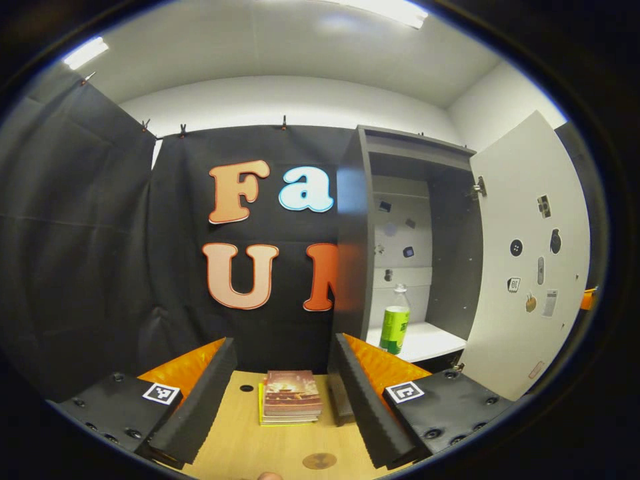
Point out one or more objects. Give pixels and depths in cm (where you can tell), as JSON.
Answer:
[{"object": "light wooden bench", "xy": [252, 440]}, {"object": "round brown coaster", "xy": [319, 461]}, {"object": "green label", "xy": [395, 321], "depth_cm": 45.4}, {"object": "tall grey cabinet", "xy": [355, 219], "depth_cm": 51.0}]

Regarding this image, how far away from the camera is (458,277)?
584 mm

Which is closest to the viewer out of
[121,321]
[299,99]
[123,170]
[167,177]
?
[121,321]

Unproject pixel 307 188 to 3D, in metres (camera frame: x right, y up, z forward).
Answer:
(-0.050, 0.258, 0.914)

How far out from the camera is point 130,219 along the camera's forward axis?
63.2 centimetres

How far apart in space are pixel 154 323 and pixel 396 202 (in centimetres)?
118.8

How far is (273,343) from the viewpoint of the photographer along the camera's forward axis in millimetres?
819

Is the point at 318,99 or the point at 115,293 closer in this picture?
the point at 115,293

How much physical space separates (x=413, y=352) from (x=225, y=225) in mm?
875

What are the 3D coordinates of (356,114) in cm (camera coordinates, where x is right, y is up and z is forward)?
(35.1, 117.7, 147.8)

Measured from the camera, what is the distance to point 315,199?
2.980 ft

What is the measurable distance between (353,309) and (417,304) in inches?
15.31

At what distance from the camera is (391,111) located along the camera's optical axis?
1.526 meters

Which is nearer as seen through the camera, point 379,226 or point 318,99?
point 379,226

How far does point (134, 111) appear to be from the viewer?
1133 millimetres

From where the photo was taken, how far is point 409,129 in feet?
5.047

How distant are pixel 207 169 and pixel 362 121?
1.310 m

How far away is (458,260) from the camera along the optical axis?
0.597m
